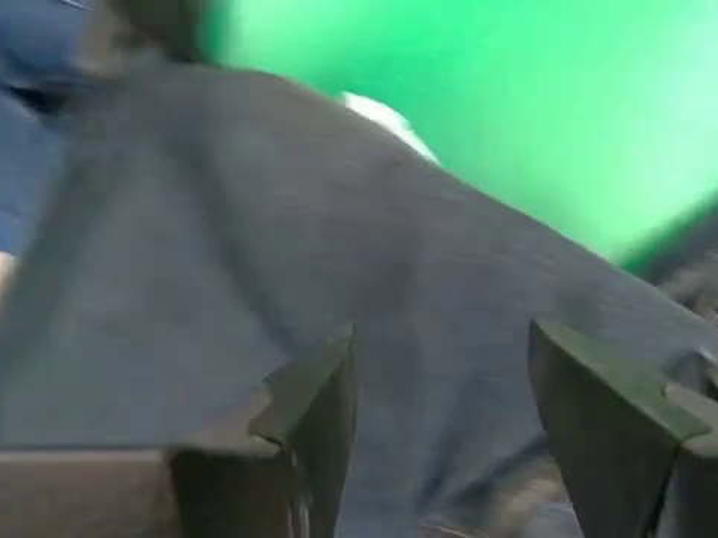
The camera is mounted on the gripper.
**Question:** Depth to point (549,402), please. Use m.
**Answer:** 0.090m or so.

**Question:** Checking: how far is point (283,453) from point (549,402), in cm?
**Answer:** roughly 5.6cm

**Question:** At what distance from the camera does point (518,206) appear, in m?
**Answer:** 0.249m.

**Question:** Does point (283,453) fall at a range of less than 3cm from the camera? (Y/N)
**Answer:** N

